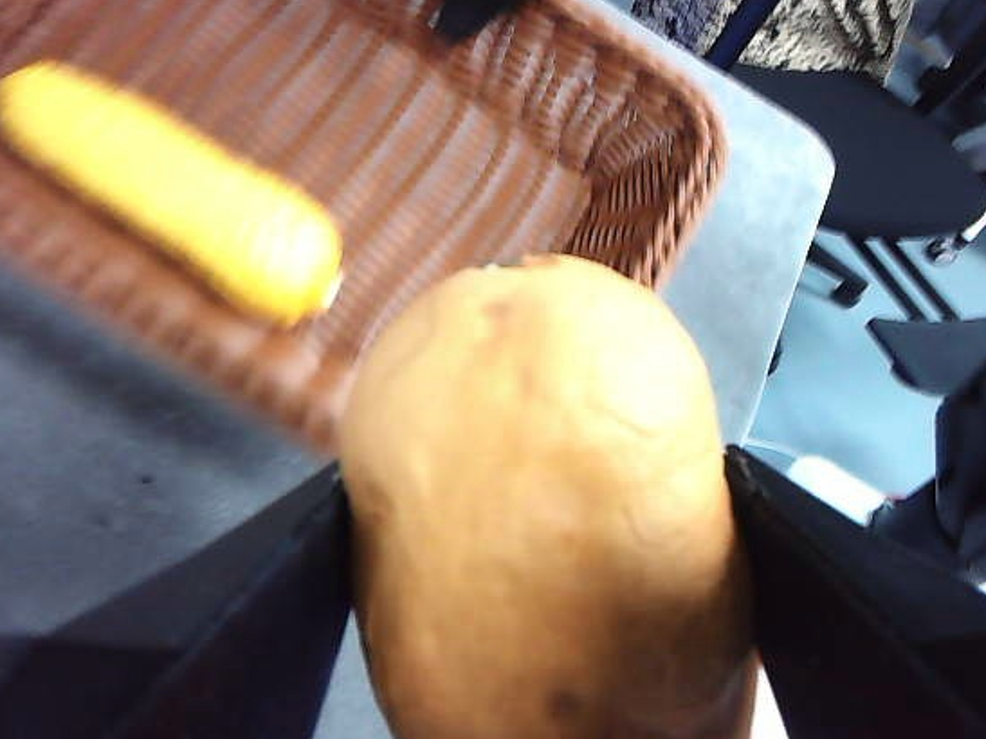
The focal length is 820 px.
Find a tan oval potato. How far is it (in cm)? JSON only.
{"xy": [541, 507], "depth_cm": 9.4}
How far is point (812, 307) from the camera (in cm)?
188.0
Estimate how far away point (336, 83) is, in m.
0.41
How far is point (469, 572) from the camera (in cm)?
9.5
